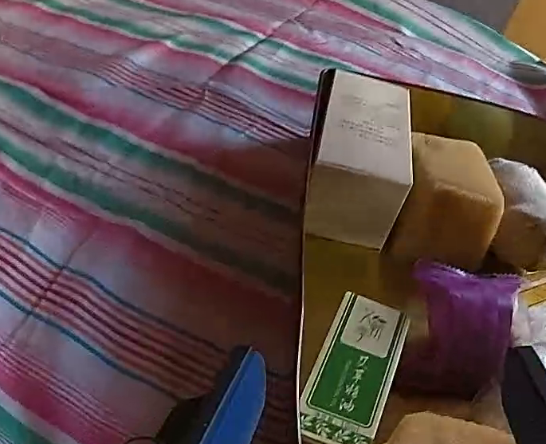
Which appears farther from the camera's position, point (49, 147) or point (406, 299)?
point (49, 147)

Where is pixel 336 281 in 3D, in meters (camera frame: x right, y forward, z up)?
(0.033, 0.252, -0.031)

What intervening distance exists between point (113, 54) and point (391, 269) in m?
0.277

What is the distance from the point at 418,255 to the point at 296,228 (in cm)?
7.0

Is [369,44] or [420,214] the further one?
[369,44]

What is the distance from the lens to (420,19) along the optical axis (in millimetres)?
477

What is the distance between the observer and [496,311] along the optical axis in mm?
197

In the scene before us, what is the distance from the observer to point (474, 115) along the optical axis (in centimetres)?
31.2

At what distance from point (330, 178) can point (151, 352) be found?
11.8 cm

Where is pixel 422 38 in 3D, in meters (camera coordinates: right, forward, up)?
(0.148, 0.466, 0.191)

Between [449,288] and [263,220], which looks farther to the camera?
[263,220]

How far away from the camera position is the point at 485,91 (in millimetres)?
422

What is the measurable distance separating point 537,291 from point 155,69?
0.309 meters

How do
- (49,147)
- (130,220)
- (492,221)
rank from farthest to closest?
(49,147) → (130,220) → (492,221)

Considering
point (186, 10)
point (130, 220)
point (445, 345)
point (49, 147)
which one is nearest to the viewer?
point (445, 345)

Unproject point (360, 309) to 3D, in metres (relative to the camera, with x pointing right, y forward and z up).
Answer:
(0.036, 0.202, -0.037)

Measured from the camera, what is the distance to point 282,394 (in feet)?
0.679

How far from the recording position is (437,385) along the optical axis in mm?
204

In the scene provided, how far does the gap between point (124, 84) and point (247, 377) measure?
0.970 feet

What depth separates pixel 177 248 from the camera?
0.837 ft

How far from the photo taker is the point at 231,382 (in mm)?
101

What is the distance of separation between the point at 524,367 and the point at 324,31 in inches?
16.15

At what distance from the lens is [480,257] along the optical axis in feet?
0.825
